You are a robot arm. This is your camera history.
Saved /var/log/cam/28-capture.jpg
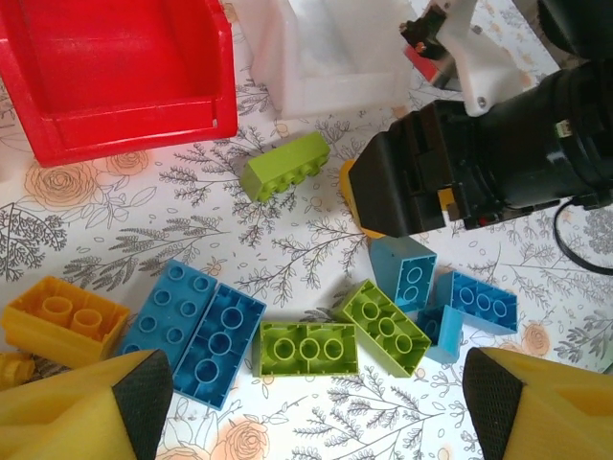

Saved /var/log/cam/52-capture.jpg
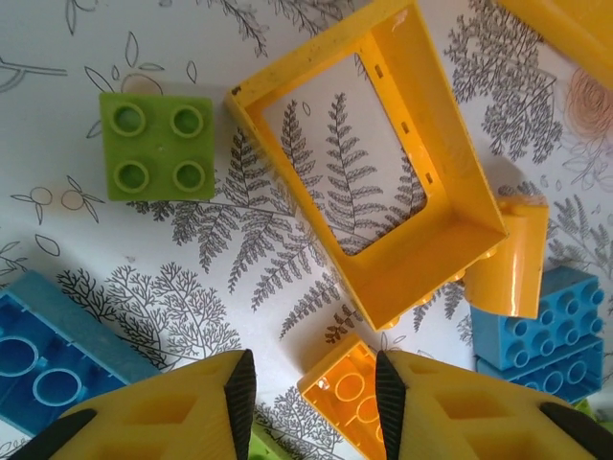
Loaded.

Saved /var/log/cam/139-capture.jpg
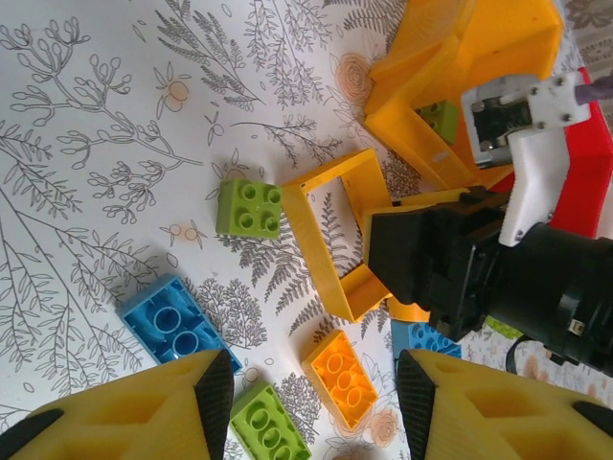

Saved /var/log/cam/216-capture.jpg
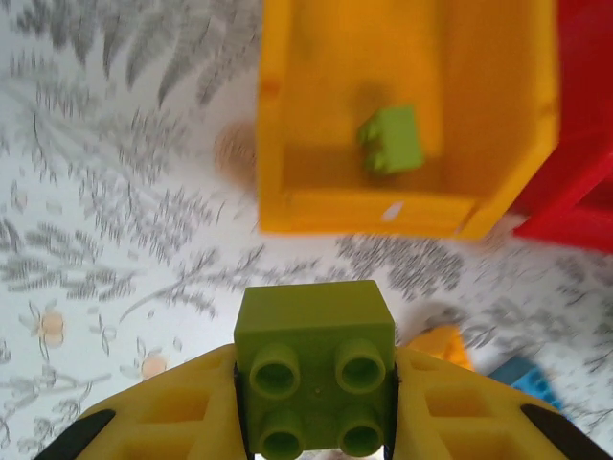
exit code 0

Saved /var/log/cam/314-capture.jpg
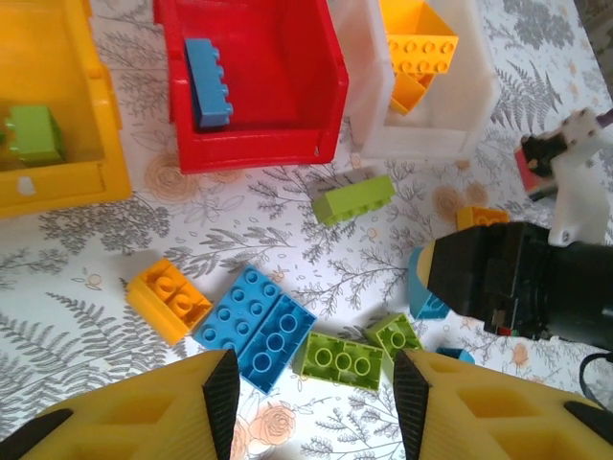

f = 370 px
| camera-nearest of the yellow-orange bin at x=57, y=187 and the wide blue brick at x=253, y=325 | yellow-orange bin |
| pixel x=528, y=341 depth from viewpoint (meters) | 0.369 |
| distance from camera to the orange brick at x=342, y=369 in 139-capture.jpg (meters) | 0.254 |
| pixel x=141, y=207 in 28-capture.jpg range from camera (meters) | 0.246 |
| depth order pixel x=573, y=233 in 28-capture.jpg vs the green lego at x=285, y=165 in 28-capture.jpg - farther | pixel x=573, y=233 in 28-capture.jpg |
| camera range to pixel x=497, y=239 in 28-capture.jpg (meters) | 0.349 |
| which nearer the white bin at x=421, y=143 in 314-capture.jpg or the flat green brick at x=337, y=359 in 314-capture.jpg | flat green brick |
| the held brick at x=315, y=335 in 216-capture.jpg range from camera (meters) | 0.075 |
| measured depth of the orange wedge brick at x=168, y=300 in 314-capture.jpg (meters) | 0.243 |
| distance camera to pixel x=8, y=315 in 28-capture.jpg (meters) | 0.174 |
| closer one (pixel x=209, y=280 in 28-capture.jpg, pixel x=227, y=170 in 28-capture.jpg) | pixel x=209, y=280 in 28-capture.jpg |
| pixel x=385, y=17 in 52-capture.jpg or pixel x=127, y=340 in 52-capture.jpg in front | pixel x=385, y=17 in 52-capture.jpg |
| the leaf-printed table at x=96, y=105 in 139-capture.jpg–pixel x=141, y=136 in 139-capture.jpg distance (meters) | 0.024 |
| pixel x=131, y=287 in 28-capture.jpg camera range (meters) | 0.227 |
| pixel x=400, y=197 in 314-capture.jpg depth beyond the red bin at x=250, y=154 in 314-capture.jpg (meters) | 0.083 |
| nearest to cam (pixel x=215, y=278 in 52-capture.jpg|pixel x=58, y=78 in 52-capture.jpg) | pixel x=58, y=78 in 52-capture.jpg |
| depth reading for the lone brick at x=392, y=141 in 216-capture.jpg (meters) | 0.187 |
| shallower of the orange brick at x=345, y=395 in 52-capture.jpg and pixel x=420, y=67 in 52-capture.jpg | pixel x=420, y=67 in 52-capture.jpg |
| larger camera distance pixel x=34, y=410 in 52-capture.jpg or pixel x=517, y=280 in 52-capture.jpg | pixel x=517, y=280 in 52-capture.jpg |
